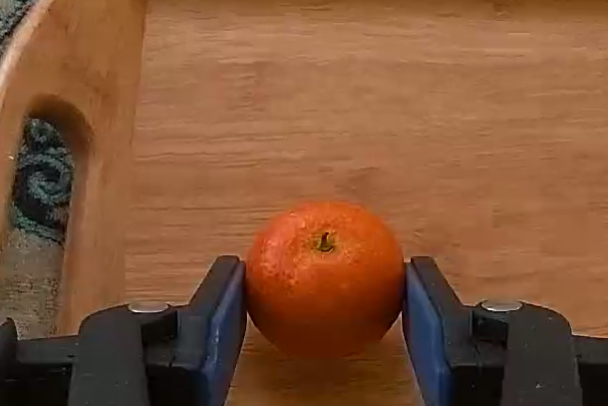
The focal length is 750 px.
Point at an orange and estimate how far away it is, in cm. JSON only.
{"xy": [324, 267], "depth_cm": 14.2}
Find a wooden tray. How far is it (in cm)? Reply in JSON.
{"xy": [607, 133], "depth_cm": 22.8}
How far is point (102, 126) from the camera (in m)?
0.199
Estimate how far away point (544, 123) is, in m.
0.228
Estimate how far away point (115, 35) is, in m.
0.224
